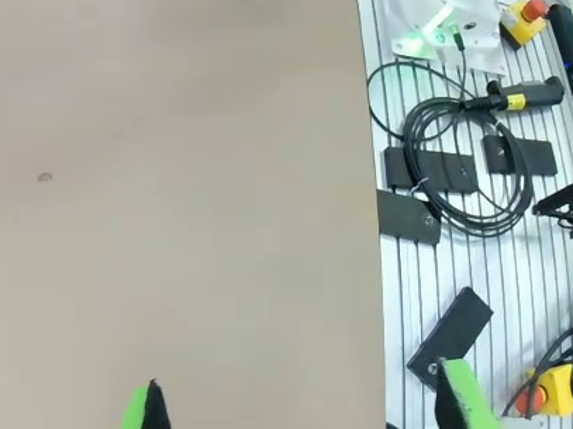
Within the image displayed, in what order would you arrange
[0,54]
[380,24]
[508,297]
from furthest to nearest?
[380,24] → [508,297] → [0,54]

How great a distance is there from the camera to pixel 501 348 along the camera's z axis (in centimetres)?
71.1

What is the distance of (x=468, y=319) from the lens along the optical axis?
0.692 metres

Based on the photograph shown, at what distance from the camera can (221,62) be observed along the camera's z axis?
561 mm

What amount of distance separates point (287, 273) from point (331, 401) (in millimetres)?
138

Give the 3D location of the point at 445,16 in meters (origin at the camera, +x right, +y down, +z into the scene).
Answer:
(0.260, -0.322, 0.761)

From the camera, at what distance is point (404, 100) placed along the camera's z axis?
30.96 inches

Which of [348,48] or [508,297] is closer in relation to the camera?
[348,48]

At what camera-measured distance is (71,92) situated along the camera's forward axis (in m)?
0.510

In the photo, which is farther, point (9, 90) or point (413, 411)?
point (413, 411)

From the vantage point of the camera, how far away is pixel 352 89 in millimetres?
592

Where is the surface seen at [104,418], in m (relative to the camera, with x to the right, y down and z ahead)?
(-0.169, 0.192, 0.432)

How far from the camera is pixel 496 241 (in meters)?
0.754

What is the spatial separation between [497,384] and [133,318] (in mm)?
541

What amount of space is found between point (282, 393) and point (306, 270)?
12.6cm

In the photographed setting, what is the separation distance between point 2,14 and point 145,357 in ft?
1.437

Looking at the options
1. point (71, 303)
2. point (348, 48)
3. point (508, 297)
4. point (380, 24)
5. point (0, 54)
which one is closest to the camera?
point (71, 303)

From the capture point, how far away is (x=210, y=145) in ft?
1.739

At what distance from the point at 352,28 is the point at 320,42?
54 mm

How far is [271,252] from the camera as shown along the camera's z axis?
514mm

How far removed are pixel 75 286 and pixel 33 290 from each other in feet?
0.142

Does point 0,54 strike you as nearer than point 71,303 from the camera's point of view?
No

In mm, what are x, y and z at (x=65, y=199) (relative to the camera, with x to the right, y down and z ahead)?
(-221, -17, 479)
